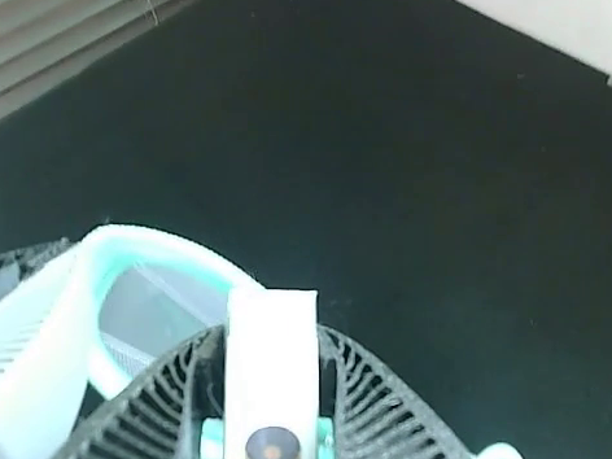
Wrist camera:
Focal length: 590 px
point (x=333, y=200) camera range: 45.6 cm
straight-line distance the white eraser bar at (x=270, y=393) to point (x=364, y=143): 39.2 cm
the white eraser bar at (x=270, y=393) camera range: 11.2 cm
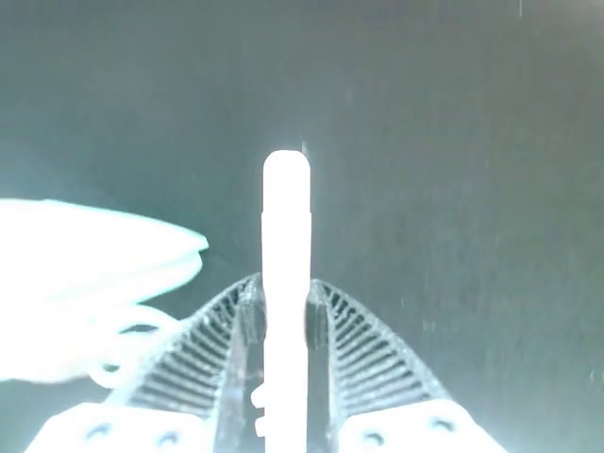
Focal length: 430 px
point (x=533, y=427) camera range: 25.1 cm
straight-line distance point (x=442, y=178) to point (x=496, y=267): 6.7 cm
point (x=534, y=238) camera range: 27.7 cm
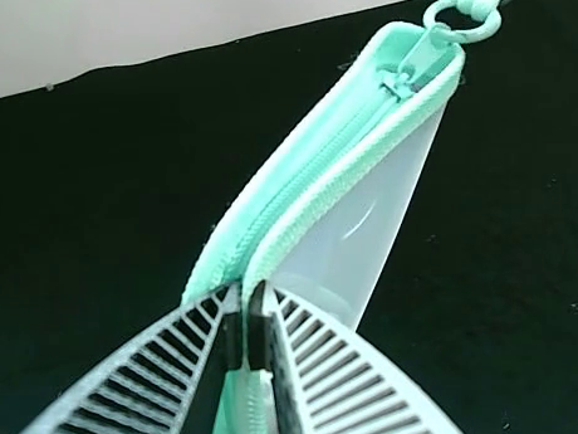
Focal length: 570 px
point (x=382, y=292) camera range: 32.8 cm
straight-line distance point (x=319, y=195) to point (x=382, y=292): 18.3 cm
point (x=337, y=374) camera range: 9.9 cm
